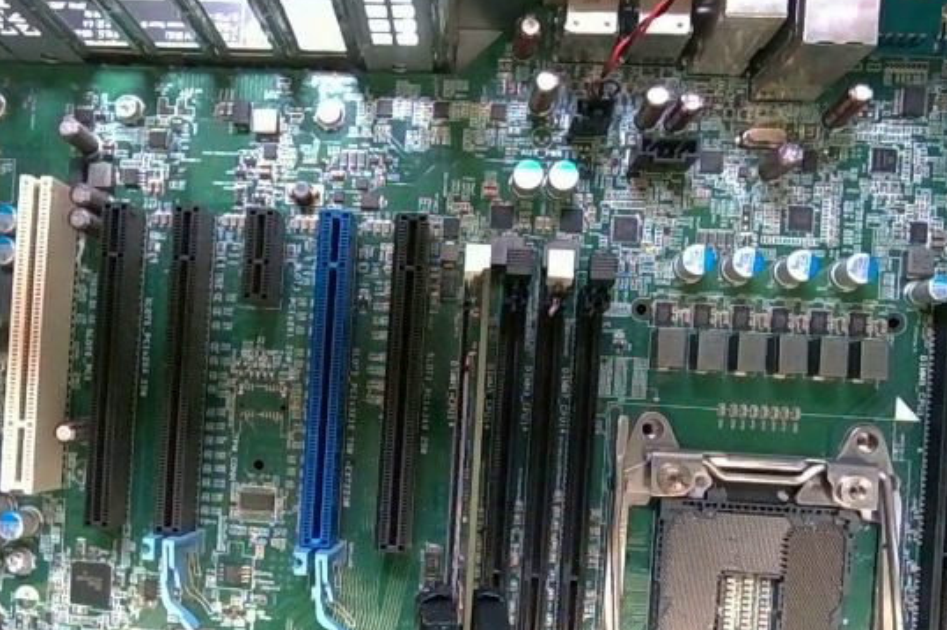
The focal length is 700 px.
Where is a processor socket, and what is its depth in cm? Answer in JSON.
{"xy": [752, 599], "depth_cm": 18.3}
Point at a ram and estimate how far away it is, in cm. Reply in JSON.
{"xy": [474, 447], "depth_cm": 17.4}
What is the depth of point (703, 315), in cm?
18.5
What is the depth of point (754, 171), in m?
0.18
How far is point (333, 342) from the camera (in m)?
0.18
